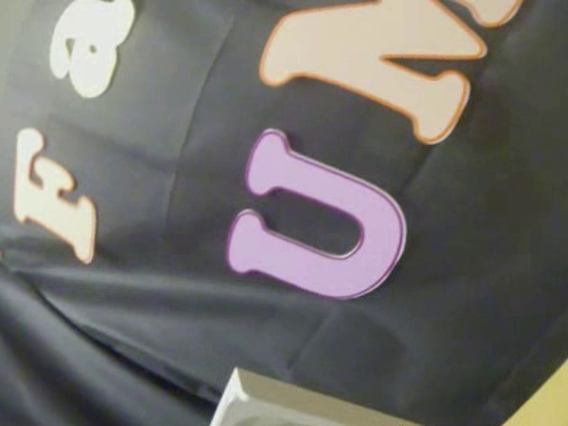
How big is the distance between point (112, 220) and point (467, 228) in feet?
2.029

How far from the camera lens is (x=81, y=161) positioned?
76.2cm

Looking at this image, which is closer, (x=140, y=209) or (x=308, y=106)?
(x=308, y=106)

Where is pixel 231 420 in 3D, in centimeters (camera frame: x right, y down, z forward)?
(-4.3, 15.8, 26.2)

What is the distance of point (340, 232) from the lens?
0.647 metres

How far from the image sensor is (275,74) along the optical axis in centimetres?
62.0

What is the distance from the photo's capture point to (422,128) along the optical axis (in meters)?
0.570

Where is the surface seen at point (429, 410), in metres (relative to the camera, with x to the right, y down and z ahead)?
(0.246, 0.388, 0.635)

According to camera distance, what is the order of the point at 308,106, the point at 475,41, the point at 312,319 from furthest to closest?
the point at 312,319 → the point at 308,106 → the point at 475,41

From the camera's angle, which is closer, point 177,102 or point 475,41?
point 475,41

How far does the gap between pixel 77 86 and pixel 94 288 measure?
44.7cm

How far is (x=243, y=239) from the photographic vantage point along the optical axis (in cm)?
70.0

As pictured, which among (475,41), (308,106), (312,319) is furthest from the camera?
(312,319)

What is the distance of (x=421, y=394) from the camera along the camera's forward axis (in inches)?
25.17

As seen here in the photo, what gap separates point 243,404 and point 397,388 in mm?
491

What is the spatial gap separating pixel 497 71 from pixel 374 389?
612 millimetres

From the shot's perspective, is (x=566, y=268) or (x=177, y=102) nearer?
(x=566, y=268)

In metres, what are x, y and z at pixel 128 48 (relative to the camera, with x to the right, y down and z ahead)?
(-0.300, -0.354, 0.695)

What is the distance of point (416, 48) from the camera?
54.4cm

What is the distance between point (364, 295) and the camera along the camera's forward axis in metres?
0.653

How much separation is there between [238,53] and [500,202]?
0.475 meters

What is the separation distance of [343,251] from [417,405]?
336 mm

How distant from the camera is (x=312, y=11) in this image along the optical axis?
1.903ft
